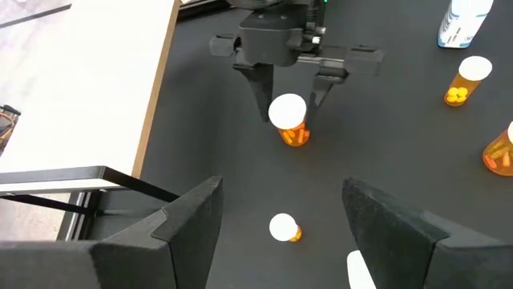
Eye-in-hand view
Scanning the picture left to right like English text, which would you reach first, the cap near 282,225 or the white bottle near 467,12? The cap.
Suppose the white bottle near 467,12 is moved to where the cap near 282,225 now sits. Which way does it go in the image, right or left? Left.
